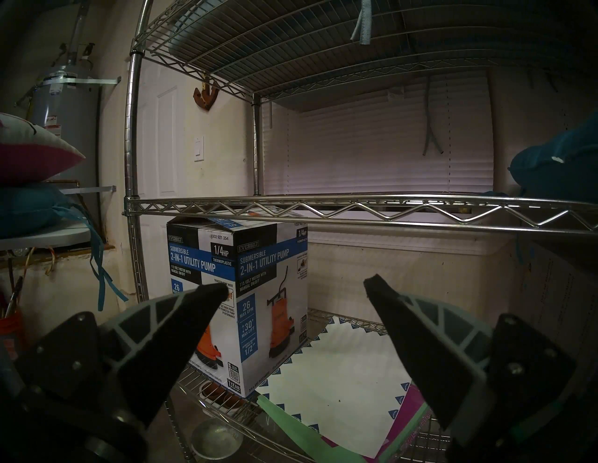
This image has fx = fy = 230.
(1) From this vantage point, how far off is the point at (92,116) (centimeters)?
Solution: 154.3 cm
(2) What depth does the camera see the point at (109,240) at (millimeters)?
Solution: 1709 mm
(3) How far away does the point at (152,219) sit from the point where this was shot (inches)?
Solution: 53.3 in
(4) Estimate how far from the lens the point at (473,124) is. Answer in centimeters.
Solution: 57.9 cm
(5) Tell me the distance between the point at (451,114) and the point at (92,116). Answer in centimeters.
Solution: 240.7 cm
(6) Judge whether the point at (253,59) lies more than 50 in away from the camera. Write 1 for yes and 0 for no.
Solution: 0
